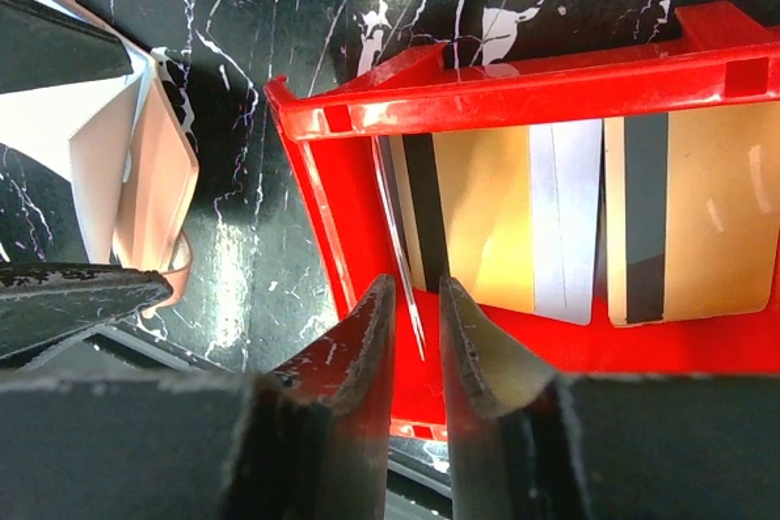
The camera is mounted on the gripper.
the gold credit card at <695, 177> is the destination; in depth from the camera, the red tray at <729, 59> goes farther
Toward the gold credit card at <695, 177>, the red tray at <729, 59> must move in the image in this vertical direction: down.
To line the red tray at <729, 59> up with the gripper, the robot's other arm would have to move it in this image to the left.
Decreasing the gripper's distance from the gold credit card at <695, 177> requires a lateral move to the right.
